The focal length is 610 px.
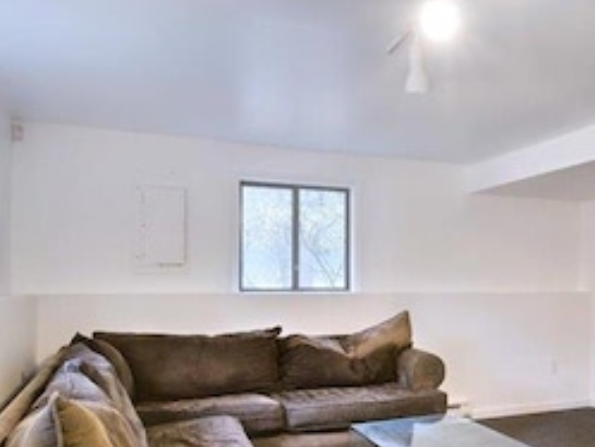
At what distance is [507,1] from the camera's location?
2252 millimetres

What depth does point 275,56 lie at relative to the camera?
3.05m

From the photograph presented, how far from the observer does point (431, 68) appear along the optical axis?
3.02 m

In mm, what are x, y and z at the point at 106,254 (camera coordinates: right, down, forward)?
(-1244, 252, 4693)

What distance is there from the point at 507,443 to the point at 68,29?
276 centimetres

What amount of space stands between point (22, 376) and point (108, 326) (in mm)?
688

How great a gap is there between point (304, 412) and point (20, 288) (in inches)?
82.1

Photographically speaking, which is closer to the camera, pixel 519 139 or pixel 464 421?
pixel 464 421

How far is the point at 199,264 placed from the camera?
4808 mm

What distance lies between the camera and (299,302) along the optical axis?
4781 mm

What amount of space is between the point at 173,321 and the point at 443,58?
2.74 m

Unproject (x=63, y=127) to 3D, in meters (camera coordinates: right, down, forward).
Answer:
(-1.48, -0.60, 4.71)

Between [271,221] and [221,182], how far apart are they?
471 mm

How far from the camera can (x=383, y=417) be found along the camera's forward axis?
3.80 metres

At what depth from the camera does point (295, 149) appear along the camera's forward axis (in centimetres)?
501

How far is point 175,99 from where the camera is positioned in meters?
3.91

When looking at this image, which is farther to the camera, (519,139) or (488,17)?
(519,139)

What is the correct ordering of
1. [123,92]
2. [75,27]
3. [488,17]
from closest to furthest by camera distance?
[488,17]
[75,27]
[123,92]

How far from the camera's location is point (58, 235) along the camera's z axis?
4.63 m

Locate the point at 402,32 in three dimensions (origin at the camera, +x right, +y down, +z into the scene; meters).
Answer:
(0.47, -0.79, 2.64)

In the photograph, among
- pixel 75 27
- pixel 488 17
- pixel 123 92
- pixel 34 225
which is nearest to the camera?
pixel 488 17

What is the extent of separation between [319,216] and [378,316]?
0.96 meters

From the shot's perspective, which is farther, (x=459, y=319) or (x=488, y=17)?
(x=459, y=319)
